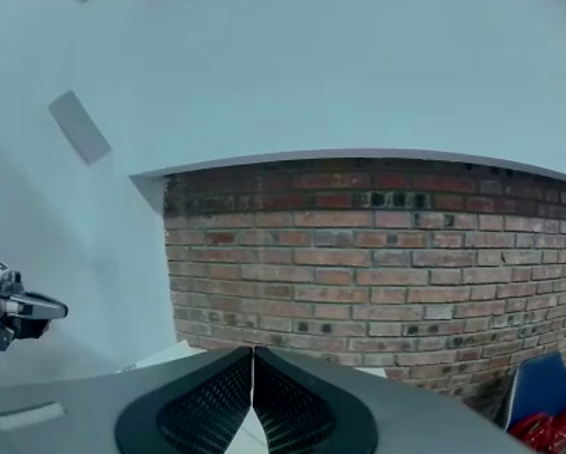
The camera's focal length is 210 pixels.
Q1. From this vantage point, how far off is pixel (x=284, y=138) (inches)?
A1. 19.3in.

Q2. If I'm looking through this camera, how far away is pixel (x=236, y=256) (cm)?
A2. 67.9cm.

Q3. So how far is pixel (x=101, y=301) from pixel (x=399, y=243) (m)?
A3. 0.969m.

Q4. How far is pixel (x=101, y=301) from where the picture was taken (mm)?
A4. 523mm.

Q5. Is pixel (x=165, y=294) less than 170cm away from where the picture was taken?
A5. Yep.

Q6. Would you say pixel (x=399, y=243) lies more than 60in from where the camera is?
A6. Nope.

